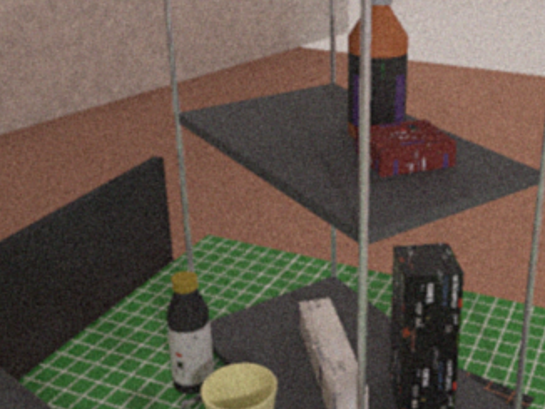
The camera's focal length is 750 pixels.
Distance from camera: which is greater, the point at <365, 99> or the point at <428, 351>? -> the point at <428, 351>
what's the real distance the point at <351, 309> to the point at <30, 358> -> 18.6 in
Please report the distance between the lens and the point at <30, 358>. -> 46.4 in
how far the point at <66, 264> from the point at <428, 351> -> 23.6 in
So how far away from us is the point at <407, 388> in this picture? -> 34.8 in
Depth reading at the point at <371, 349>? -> 40.1 in
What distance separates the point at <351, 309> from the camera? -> 43.6 in
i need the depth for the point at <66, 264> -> 47.4 in
